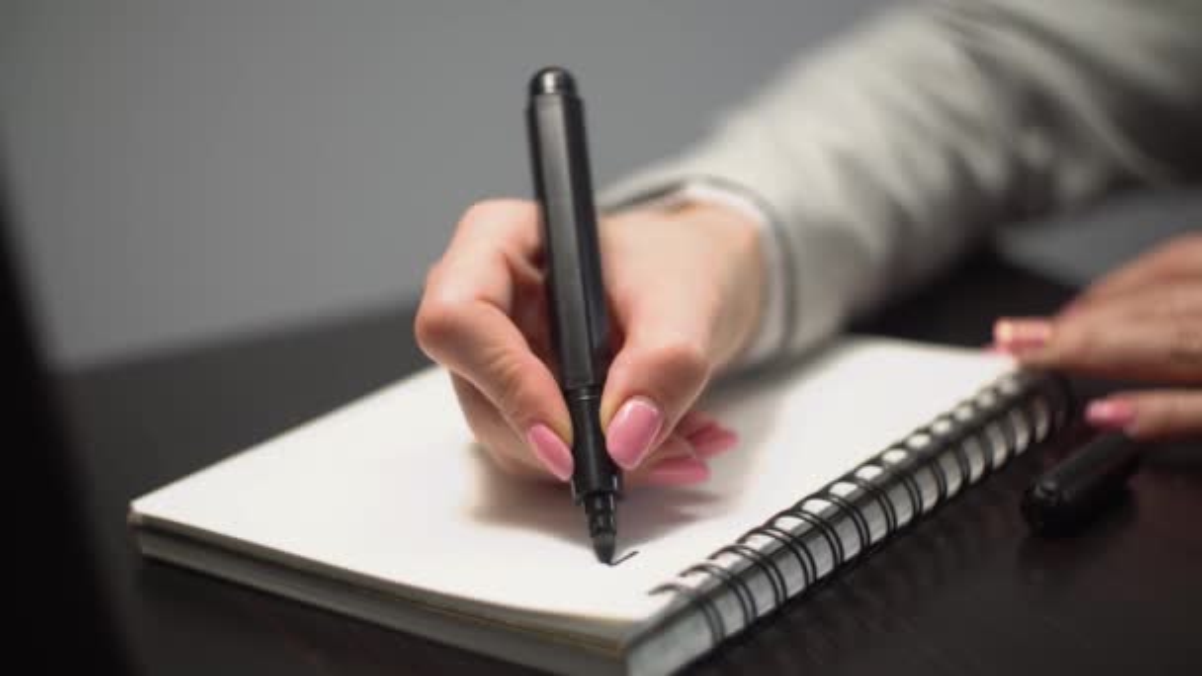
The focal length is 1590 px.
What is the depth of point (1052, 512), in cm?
39.8
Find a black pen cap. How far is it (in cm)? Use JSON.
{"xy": [1080, 485], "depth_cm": 40.4}
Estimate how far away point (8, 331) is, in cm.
39.8
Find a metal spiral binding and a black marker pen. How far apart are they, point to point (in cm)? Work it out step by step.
Metal spiral binding: at (888, 475), depth ≈ 39.6 cm
Black marker pen: at (574, 289), depth ≈ 40.6 cm
Difference in the image plane ≈ 9.1 cm
Depth difference = 40.6 − 39.6 = 1.0 cm
Total distance = √(difference in the image plane² + depth difference²) = √(9.1² + 1.0²) = 9.2 cm
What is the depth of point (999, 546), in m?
0.40
